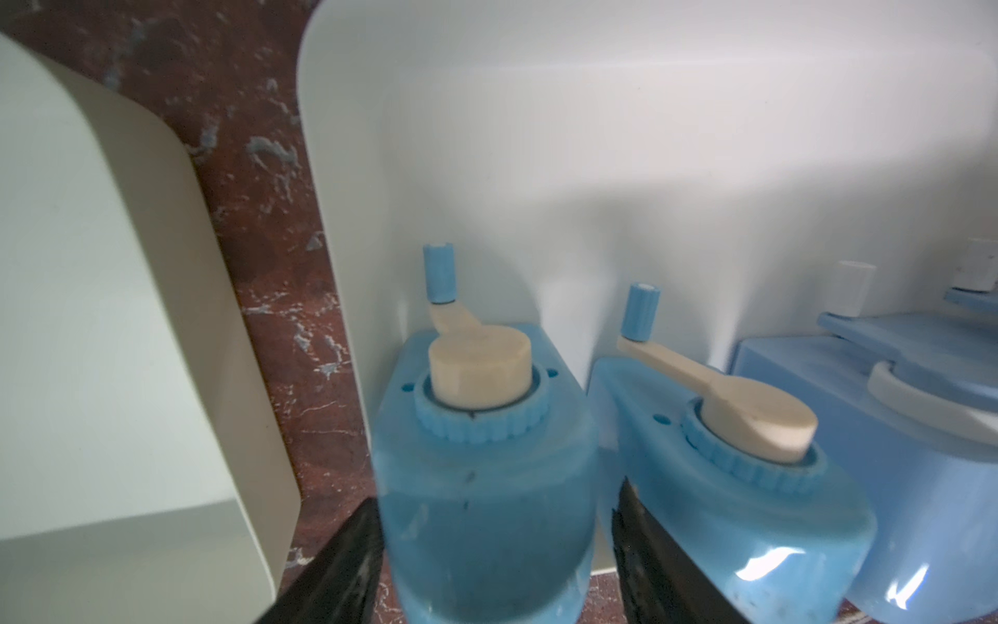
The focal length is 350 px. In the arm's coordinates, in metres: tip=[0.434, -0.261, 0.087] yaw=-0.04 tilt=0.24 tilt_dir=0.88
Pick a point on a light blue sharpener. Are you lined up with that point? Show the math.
Light blue sharpener: pixel (487, 458)
Spot straight below the gripper: (498, 508)
Error right in the image: about -0.004 m
Error up in the image: about 0.027 m
Image right, in the arm's axes = (cos(yaw), sin(yaw)) = (cos(-0.04), sin(-0.04)) = (0.999, -0.040)
Image up, in the arm's axes = (-sin(yaw), cos(yaw)) = (0.040, 0.999)
Move = error right * image right + error up * image up = -0.004 * (0.999, -0.040) + 0.027 * (0.040, 0.999) = (-0.003, 0.027) m
Target = tip + move = (0.434, -0.261) + (-0.003, 0.027) = (0.431, -0.234) m
Distance to move = sqrt((-0.003)^2 + 0.027^2) = 0.027 m
Lined up (within 0.02 m)? 0.027 >= 0.02, so no
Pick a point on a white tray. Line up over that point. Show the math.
White tray: pixel (593, 162)
Spot straight below the gripper: (498, 508)
Error right in the image: about 0.045 m
Error up in the image: about 0.089 m
Image right, in the arm's axes = (cos(yaw), sin(yaw)) = (cos(-0.04), sin(-0.04)) = (0.999, -0.040)
Image up, in the arm's axes = (-sin(yaw), cos(yaw)) = (0.040, 0.999)
Move = error right * image right + error up * image up = 0.045 * (0.999, -0.040) + 0.089 * (0.040, 0.999) = (0.049, 0.087) m
Target = tip + move = (0.434, -0.261) + (0.049, 0.087) = (0.483, -0.174) m
Distance to move = sqrt(0.049^2 + 0.087^2) = 0.100 m
Already lined up (within 0.02 m)? 0.100 >= 0.02, so no
